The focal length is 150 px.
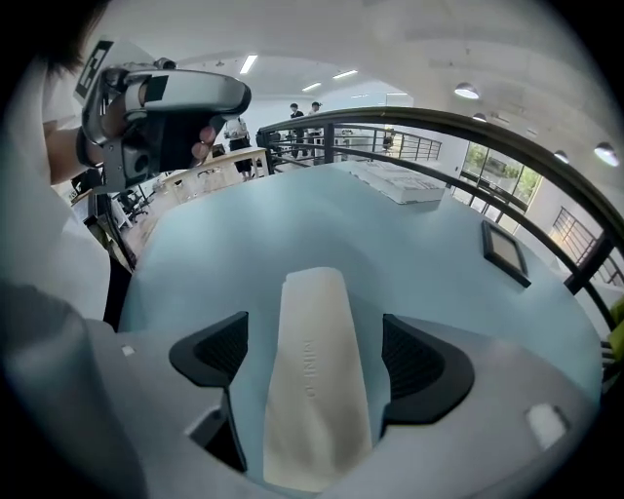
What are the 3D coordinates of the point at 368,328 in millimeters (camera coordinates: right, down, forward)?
(49, 78, 117)

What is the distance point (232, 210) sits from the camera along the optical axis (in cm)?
30.5

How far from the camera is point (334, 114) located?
0.707 metres

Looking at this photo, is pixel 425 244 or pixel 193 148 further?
pixel 425 244

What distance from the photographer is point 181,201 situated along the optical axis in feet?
8.102

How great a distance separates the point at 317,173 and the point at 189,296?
47.5cm

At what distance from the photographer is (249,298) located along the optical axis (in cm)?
14.4

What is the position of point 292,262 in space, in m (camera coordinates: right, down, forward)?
(-0.027, 0.025, 0.182)

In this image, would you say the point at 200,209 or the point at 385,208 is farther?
the point at 200,209

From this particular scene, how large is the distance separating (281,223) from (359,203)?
0.168 metres

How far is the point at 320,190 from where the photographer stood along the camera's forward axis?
35.6 centimetres

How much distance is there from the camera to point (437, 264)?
164 millimetres

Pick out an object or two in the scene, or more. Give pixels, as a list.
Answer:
- case (313, 381)

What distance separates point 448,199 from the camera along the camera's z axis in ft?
1.056

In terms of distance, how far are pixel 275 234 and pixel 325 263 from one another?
0.097 meters

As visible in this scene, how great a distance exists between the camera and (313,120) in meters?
0.900

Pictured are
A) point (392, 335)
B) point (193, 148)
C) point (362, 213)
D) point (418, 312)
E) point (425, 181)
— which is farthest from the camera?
point (425, 181)

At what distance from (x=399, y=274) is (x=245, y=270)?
0.620ft
